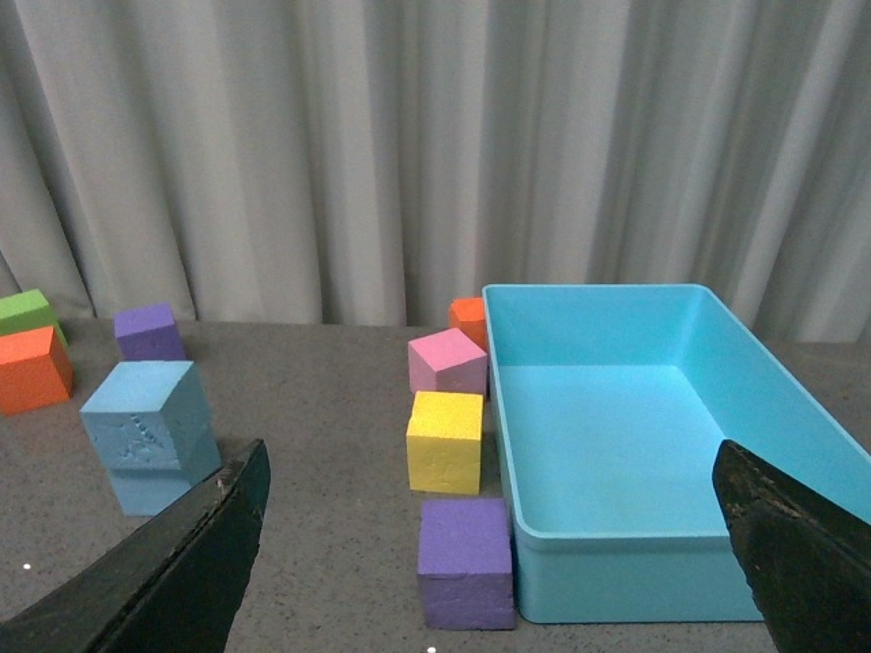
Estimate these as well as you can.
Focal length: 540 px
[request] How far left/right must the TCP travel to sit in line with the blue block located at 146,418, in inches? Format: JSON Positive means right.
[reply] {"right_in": -8.5}
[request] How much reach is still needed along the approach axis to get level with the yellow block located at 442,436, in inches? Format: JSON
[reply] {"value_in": 10.0}
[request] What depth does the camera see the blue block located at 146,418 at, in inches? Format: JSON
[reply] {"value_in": 15.2}
